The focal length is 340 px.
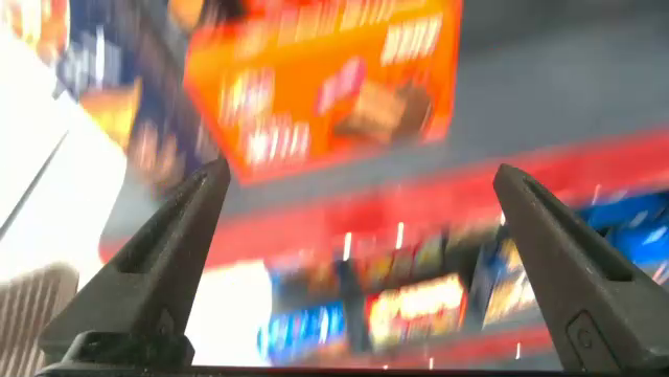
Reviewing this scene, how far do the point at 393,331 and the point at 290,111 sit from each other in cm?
41.3

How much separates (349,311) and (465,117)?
1.376 feet

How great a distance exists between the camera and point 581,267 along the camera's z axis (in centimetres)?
8.1

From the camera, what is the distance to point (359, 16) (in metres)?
0.205

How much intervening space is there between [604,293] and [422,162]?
0.591 ft

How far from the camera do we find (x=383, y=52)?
21.4cm

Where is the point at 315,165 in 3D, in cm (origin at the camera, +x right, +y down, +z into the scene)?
(-1.5, -2.1, 26.7)

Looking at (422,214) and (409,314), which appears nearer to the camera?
(422,214)

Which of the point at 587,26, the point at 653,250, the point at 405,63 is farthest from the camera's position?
the point at 653,250

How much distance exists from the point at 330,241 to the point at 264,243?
50mm

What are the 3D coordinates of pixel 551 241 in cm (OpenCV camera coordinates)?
(5.9, 1.3, 9.3)

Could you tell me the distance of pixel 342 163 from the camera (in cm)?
26.2

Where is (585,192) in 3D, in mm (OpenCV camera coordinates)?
(184, -1, 249)

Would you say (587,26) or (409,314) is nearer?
(587,26)

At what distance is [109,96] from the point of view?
210 mm

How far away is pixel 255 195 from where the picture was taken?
26.0 centimetres

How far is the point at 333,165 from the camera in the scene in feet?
0.864

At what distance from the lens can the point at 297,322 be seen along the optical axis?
52.1 cm

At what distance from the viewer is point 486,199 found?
248 mm

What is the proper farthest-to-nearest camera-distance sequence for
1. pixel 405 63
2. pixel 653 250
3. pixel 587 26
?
pixel 653 250, pixel 587 26, pixel 405 63

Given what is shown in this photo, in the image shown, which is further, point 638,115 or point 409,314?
point 409,314

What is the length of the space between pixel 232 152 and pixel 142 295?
19.5 cm

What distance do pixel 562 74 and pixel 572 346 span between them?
273 mm
